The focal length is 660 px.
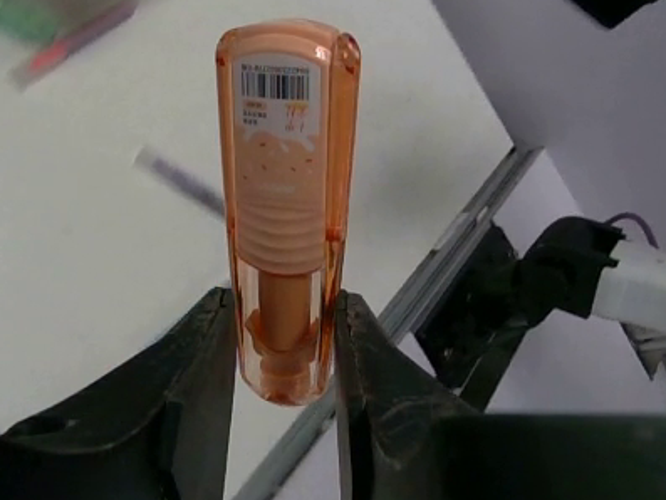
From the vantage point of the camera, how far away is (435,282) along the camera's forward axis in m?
0.646

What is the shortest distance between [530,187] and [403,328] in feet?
1.060

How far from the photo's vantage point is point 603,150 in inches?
32.86

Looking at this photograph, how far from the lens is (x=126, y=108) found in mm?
461

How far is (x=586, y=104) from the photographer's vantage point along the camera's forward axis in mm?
812

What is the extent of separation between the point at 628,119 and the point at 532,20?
16.6cm

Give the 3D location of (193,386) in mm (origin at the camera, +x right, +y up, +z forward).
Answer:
(-19, -19, 89)

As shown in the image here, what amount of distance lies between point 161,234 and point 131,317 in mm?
64

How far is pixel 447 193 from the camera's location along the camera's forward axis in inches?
27.75

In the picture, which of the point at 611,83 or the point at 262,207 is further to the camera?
the point at 611,83

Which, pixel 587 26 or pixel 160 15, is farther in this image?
pixel 587 26

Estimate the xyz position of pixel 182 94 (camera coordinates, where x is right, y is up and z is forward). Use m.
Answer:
(-0.115, 0.119, 0.497)

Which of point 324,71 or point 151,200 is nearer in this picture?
point 324,71

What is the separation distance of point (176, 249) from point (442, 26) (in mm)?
482

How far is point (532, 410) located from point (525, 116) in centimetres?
37.5

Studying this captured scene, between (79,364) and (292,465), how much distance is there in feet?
0.581

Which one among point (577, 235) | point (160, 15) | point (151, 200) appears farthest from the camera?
point (577, 235)

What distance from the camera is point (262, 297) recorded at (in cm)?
14.0

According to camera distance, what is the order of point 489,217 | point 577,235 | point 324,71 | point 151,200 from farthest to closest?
point 489,217, point 577,235, point 151,200, point 324,71

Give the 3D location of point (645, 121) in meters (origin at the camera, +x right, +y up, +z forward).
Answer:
(0.371, 0.153, 0.789)

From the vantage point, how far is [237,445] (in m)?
0.461

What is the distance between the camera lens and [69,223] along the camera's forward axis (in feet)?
1.357

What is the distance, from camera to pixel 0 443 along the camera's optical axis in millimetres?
41
